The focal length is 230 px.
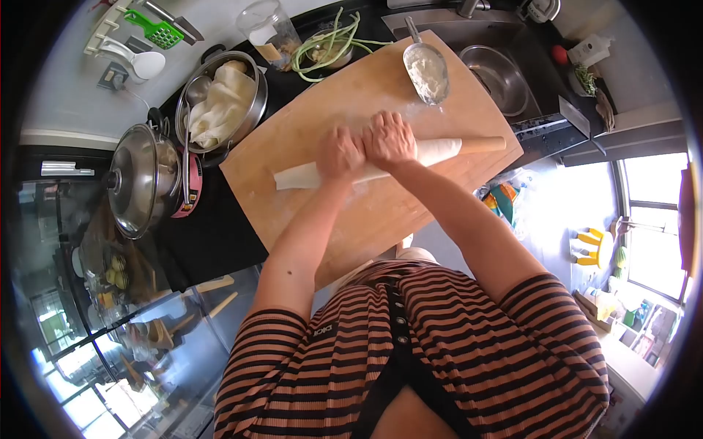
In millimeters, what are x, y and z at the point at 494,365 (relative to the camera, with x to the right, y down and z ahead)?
(112, 114, 124)

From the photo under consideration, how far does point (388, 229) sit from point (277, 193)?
25.3 cm

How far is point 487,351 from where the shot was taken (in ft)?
0.453

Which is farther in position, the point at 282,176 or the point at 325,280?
the point at 325,280

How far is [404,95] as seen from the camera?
0.432 metres

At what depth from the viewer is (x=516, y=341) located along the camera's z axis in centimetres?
13.1

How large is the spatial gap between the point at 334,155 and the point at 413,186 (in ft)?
0.484

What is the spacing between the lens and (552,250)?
109.1 cm

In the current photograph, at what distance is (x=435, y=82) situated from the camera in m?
0.402

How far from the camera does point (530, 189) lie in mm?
1061

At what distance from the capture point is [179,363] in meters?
1.042

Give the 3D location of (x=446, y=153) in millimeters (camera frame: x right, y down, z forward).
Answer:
(186, -131, 403)

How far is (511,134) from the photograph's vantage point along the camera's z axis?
41.4cm

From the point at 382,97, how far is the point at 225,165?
0.405 m

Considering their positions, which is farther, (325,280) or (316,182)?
(325,280)

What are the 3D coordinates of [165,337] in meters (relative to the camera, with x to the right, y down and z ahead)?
(-0.806, 0.503, 0.621)

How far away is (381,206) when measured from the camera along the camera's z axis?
466mm

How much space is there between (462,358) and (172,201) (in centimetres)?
59.2

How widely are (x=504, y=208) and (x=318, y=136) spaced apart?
1.586ft

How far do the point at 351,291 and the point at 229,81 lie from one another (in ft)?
1.745
